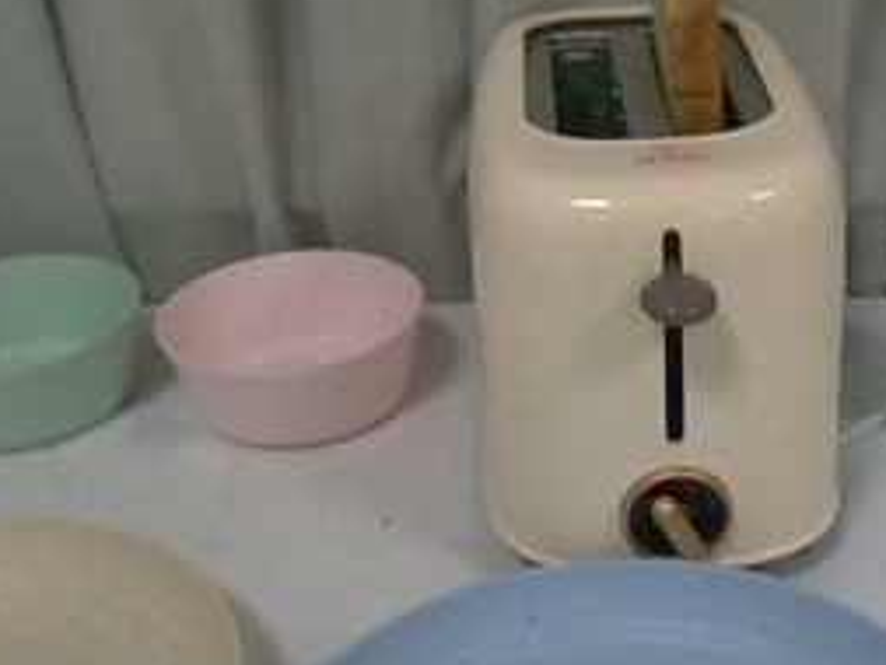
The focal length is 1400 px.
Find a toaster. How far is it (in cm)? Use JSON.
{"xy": [653, 267], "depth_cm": 44.9}
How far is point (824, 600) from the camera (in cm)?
47.6
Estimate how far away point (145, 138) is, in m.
0.671
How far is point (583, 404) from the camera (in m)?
0.475
